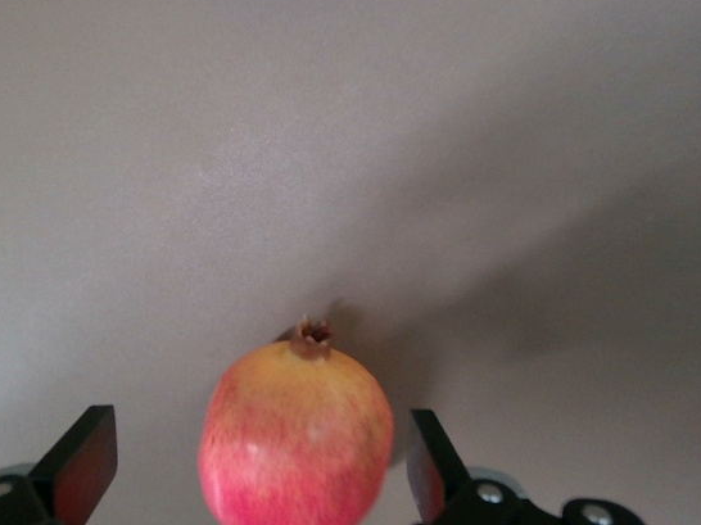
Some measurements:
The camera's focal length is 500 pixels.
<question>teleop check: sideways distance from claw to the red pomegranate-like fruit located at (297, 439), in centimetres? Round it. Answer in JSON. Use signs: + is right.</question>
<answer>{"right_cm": 1}</answer>
